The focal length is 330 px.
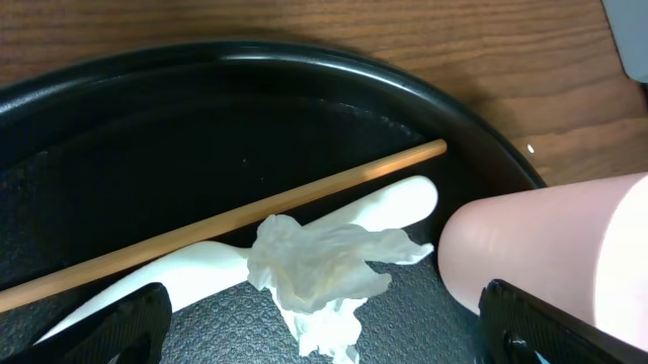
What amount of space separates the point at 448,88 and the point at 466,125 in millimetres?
35

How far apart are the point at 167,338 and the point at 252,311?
3.4 centimetres

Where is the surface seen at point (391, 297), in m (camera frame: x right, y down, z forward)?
(0.032, 0.056, 0.161)

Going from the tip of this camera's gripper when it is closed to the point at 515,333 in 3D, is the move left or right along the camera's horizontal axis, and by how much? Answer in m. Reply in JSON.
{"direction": "right", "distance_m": 0.047}

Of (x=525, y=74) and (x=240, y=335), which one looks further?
(x=525, y=74)

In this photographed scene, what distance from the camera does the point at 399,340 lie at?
0.528 feet

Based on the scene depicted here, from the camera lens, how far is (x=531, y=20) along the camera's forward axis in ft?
0.70

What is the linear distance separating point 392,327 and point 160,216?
11.7 centimetres

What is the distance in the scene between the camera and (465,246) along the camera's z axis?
0.478 ft

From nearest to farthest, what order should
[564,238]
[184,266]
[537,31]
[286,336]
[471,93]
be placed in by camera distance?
1. [564,238]
2. [184,266]
3. [286,336]
4. [471,93]
5. [537,31]

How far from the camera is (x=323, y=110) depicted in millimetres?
153

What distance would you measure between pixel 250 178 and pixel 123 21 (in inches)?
3.23

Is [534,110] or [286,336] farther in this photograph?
[534,110]

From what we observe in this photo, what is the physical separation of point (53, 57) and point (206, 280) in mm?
103

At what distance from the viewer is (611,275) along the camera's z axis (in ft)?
0.30

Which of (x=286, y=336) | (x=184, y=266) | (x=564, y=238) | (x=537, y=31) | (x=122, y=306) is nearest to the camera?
(x=122, y=306)

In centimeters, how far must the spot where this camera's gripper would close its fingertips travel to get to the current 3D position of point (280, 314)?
5.7

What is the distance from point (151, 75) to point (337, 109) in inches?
3.06

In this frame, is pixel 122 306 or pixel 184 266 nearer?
pixel 122 306

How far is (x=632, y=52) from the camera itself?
0.23 metres

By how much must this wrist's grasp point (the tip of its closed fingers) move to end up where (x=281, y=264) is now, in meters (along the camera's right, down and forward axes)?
(-0.015, -0.005, 0.019)

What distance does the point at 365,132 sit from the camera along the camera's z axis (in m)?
0.16

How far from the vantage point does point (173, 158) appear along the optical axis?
0.431 feet

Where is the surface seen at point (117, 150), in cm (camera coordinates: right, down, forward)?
(-8.0, -1.2, 12.5)

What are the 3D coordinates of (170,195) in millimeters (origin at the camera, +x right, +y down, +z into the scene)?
(-62, 5, 130)

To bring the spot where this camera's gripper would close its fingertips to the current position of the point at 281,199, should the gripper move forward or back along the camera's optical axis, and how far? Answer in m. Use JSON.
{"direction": "forward", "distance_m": 0.044}

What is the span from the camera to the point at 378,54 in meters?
0.17
